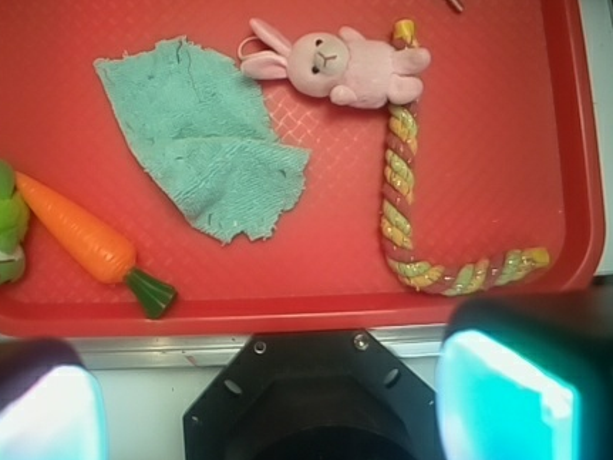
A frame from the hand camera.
Query: At which pixel can you see the pink bunny, and how far away, in millimeters?
Result: (339, 66), 264 millimetres
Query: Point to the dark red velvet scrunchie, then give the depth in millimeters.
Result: This photo doesn't show any dark red velvet scrunchie.
Query: Find a teal cloth and give the pixel.
Result: (205, 137)
